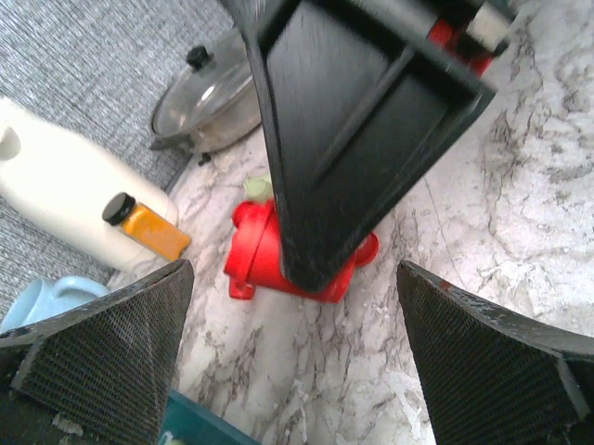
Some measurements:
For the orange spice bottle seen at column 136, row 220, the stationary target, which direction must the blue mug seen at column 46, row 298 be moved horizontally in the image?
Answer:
right
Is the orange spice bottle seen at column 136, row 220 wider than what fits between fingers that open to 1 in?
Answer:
Yes
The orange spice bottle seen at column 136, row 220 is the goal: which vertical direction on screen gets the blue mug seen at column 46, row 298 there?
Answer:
up
